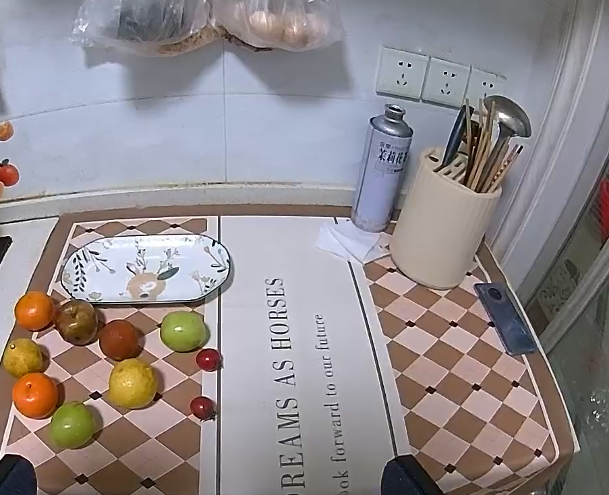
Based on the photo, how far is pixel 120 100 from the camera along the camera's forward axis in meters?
0.655

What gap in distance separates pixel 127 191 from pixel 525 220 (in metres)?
0.805

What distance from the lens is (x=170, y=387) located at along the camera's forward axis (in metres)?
0.506

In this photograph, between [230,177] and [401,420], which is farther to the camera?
[230,177]

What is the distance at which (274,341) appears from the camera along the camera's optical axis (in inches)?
23.22

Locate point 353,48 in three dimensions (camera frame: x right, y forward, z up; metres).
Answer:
(0.101, 0.668, 0.347)

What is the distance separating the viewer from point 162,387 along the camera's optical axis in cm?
50.4

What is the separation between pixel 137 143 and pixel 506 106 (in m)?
0.643

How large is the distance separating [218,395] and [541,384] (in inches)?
20.88

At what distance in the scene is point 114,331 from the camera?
19.97 inches

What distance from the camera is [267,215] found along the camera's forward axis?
2.680ft

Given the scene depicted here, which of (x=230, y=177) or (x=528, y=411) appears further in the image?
(x=230, y=177)

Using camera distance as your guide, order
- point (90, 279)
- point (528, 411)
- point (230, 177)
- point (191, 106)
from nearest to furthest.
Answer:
point (528, 411) < point (90, 279) < point (191, 106) < point (230, 177)

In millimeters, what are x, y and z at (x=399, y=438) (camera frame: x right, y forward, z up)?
(135, 499, -239)

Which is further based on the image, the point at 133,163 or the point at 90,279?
the point at 133,163

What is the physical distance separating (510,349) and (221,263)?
510mm

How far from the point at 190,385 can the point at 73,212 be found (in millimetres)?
490

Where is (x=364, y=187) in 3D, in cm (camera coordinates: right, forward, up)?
(11.4, 77.7, 11.4)

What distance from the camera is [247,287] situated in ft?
2.174

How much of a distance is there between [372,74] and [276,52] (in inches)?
6.80

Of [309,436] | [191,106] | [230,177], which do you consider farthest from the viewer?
[230,177]

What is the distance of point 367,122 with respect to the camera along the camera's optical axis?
0.770m

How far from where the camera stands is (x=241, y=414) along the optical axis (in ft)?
1.615
